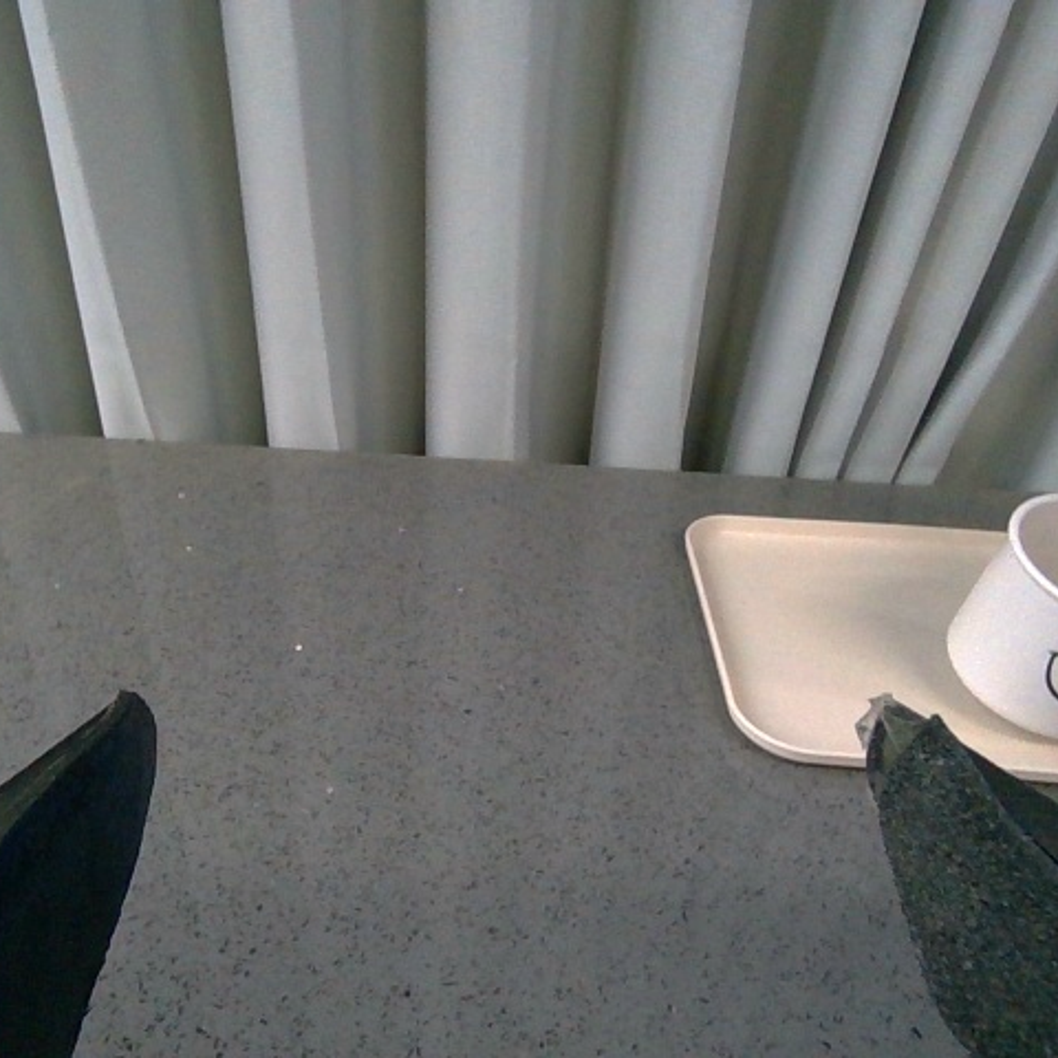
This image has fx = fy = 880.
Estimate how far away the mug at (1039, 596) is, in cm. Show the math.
Physical size ≈ 11.2 cm
Edge pixels: (1039, 497), (1039, 732)
Size in the image = 732 - 497 = 235 px
Depth = focal length * physical size / size in the image = 880 * 11.2 / 235 = 41.9 cm
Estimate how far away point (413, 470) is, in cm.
69.1
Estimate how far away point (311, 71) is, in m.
0.538
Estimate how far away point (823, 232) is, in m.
0.565
